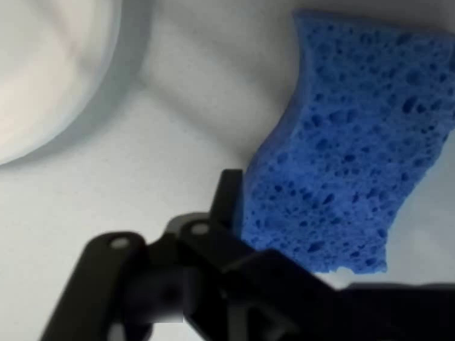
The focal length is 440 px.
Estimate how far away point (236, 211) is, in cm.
13.4
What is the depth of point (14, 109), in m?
0.165
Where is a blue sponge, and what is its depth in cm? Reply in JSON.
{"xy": [345, 155], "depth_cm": 17.0}
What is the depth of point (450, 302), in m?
0.091
